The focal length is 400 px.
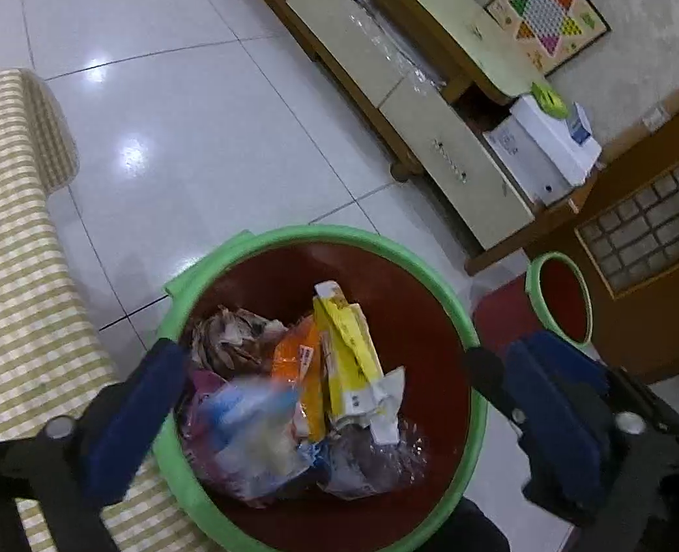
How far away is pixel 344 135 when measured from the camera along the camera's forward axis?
1.041m

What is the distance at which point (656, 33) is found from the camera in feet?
2.256

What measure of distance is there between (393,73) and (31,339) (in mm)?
982

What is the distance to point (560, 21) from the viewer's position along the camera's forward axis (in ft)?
2.790

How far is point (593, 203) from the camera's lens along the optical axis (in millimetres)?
1017

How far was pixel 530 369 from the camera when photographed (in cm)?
9.6

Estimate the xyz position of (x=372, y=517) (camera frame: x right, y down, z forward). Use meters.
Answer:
(0.025, 0.195, 0.278)

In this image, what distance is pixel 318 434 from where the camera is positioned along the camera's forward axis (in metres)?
0.281

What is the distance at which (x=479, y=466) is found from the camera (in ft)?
2.752

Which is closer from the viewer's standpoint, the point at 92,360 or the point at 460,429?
the point at 92,360

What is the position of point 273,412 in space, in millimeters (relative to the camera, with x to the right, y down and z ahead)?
(-44, 92, 257)

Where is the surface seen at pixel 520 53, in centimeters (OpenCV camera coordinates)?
(53.3, -63.5, 95.0)

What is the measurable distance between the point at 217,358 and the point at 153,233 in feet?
1.641

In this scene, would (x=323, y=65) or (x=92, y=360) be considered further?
(x=323, y=65)

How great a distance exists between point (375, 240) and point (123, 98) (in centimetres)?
78.2

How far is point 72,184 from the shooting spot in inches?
25.13

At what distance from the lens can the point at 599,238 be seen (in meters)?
1.053

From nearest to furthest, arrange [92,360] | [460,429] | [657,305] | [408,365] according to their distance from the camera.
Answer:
[92,360] → [460,429] → [408,365] → [657,305]

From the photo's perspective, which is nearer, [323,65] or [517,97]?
[517,97]

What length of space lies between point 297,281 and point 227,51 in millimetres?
924

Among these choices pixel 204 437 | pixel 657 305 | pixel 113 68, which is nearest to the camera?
pixel 204 437

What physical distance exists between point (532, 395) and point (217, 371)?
25.4 cm

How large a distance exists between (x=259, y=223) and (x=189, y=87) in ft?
1.313
